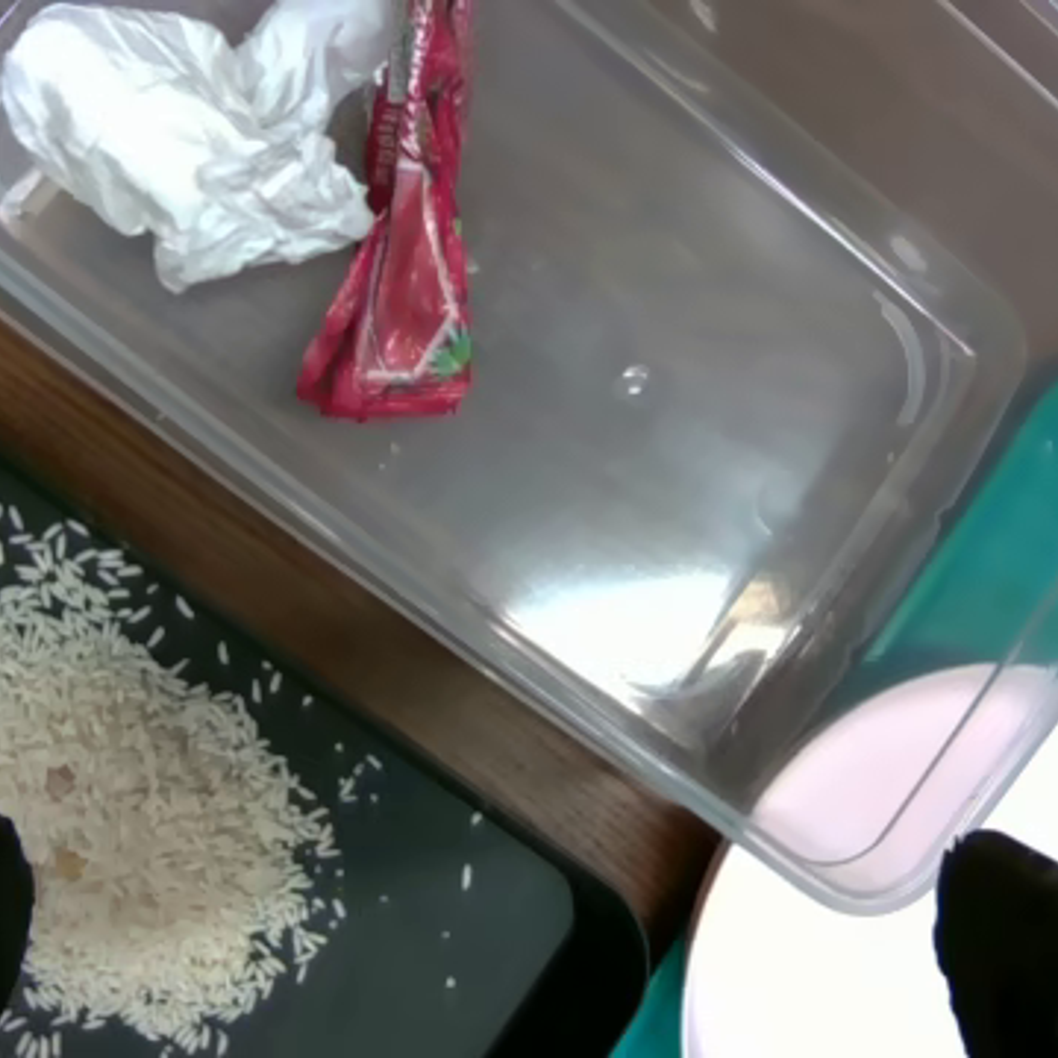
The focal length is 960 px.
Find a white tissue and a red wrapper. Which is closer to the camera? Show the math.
White tissue: at (180, 148), depth ≈ 22.0 cm
Red wrapper: at (398, 280), depth ≈ 25.0 cm
Compare the depths: 22.0 < 25.0
Closer: white tissue
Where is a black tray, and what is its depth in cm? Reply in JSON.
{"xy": [515, 880], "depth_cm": 27.9}
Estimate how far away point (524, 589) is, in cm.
28.5
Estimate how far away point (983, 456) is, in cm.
30.1
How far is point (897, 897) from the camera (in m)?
0.190
